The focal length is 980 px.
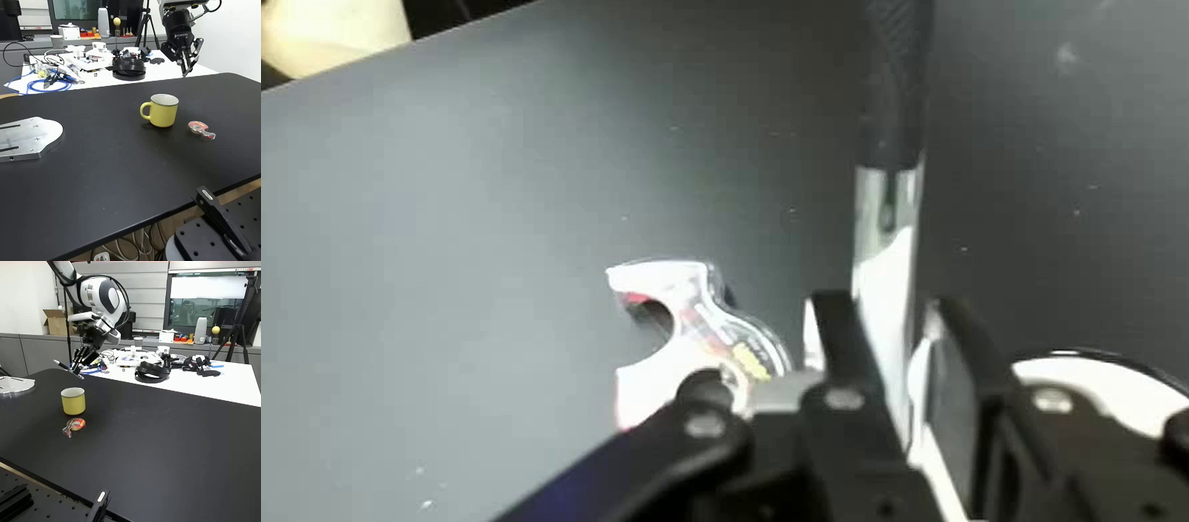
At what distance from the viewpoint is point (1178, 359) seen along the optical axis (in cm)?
34.5

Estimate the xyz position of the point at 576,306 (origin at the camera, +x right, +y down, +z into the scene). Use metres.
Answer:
(-0.058, 0.018, 0.382)

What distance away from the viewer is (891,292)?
0.17 m

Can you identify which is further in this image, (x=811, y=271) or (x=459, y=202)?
(x=459, y=202)

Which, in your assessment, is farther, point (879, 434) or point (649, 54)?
point (649, 54)

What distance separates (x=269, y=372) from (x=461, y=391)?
3.17 inches

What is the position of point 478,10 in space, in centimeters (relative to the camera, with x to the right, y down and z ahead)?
(-14.0, -14.1, 55.2)

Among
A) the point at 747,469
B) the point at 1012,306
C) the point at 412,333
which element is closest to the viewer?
the point at 747,469

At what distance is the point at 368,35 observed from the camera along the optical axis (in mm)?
1484

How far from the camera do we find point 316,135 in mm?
433

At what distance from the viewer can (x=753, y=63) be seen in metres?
0.42

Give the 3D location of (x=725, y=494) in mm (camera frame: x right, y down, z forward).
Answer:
(0, 28, 117)

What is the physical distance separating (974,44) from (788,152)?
0.303 feet

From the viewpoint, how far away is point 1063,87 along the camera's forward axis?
0.40 meters

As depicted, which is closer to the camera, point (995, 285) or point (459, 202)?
point (995, 285)

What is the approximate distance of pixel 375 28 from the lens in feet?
4.88

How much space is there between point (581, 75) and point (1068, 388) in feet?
1.09

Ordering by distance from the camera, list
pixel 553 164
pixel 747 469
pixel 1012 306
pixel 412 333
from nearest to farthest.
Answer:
pixel 747 469, pixel 1012 306, pixel 412 333, pixel 553 164

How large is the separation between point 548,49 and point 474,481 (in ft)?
0.63

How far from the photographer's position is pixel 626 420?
343 millimetres

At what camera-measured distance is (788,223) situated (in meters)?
0.39

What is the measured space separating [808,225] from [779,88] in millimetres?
66

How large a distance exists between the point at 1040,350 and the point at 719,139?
0.15m
